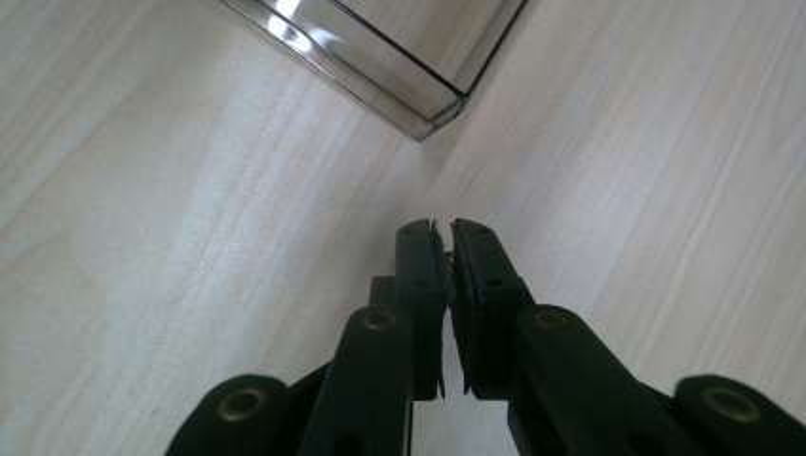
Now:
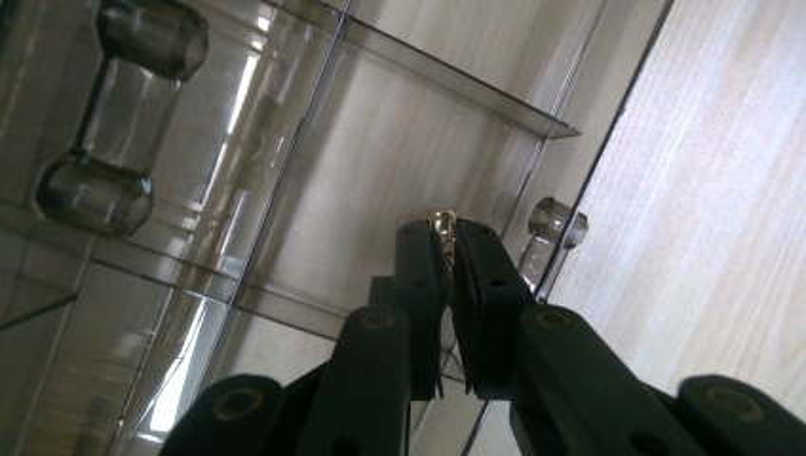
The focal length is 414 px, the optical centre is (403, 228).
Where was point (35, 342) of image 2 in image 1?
out of view
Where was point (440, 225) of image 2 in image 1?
moved
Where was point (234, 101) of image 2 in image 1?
out of view
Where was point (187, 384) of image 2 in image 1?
out of view
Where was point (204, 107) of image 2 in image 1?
out of view
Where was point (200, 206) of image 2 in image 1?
out of view
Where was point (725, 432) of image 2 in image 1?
on the gripper
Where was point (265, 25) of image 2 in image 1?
out of view
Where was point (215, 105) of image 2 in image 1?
out of view
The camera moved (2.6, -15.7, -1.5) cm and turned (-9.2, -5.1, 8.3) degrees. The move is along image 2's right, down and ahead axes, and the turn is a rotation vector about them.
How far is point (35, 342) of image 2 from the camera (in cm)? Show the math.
In image 1: out of view, so can't triangulate
Estimated depth ≈ 11.0 cm
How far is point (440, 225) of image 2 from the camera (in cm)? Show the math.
In image 1: it moved, so can't triangulate
Estimated depth ≈ 11.8 cm
